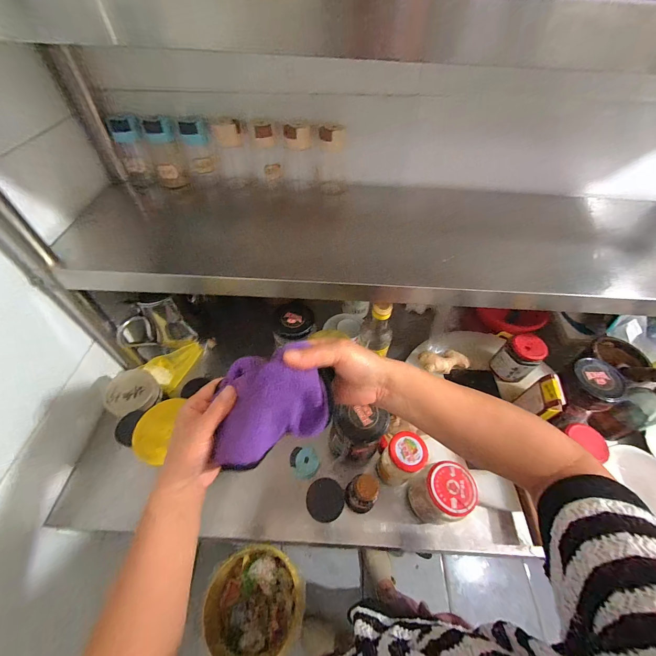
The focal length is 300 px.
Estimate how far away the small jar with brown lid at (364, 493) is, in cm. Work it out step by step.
Opposite edges: (362, 473), (362, 513)
Physical span ≈ 6.5 cm
Apparent span = 513 - 473 = 40 px
Distance from the camera = focal length · physical span / apparent span = 300 · 6.5 / 40 = 48.8 cm
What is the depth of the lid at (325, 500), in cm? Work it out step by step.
Opposite edges: (325, 477), (325, 523)
Physical span ≈ 7.0 cm
Apparent span = 523 - 477 = 46 px
Distance from the camera = focal length · physical span / apparent span = 300 · 7.0 / 46 = 45.7 cm
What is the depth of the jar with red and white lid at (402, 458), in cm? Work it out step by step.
Opposite edges: (401, 431), (400, 484)
Physical span ≈ 8.8 cm
Apparent span = √((401 - 400)² + (484 - 431)²) = 53 px
Distance from the camera = focal length · physical span / apparent span = 300 · 8.8 / 53 = 49.8 cm
